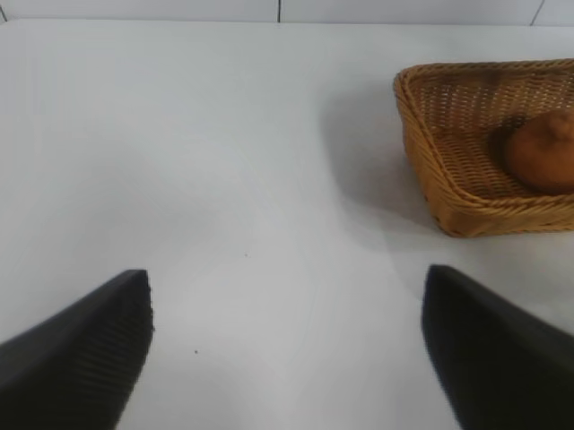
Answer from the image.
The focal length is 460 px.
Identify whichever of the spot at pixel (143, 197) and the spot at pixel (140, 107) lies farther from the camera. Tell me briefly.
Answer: The spot at pixel (140, 107), by depth.
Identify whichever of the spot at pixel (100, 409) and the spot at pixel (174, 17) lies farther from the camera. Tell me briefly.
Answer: The spot at pixel (174, 17), by depth.
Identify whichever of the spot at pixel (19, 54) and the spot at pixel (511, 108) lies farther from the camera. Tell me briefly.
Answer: The spot at pixel (19, 54), by depth.
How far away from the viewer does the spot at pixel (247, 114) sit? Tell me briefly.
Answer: Around 21.8 inches.
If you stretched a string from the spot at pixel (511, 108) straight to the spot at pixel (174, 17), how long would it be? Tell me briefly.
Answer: Somewhere around 18.6 inches.
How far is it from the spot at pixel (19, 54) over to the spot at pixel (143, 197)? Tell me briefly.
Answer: I get 12.1 inches.
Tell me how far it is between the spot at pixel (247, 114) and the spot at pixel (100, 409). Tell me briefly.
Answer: About 19.0 inches.
